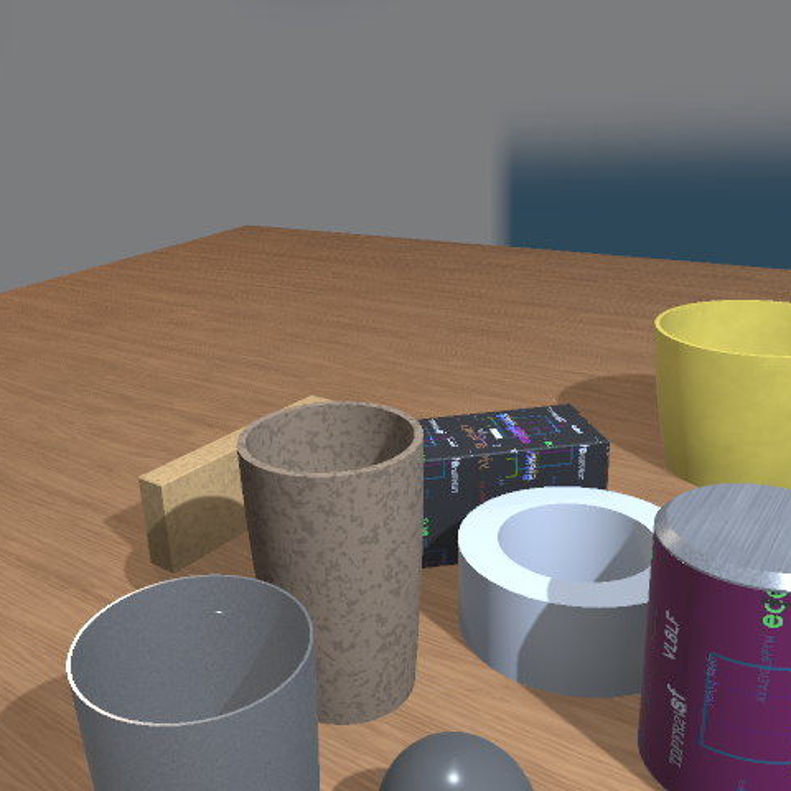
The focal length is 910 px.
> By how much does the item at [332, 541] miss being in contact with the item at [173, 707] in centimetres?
1.1 cm
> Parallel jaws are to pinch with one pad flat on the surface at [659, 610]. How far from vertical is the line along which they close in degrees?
90°
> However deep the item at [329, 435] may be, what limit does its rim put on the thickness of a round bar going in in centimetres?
7.3 cm
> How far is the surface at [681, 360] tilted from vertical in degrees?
3°
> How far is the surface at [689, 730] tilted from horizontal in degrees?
90°
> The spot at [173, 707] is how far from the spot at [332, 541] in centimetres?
8.9 cm
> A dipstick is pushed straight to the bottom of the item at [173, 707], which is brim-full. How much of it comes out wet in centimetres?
9.8 cm
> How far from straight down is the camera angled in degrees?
69°
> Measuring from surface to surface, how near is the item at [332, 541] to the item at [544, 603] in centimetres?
2.7 cm
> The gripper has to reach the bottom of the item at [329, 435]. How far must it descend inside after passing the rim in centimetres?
12.1 cm
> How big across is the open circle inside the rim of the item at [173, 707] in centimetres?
7.9 cm
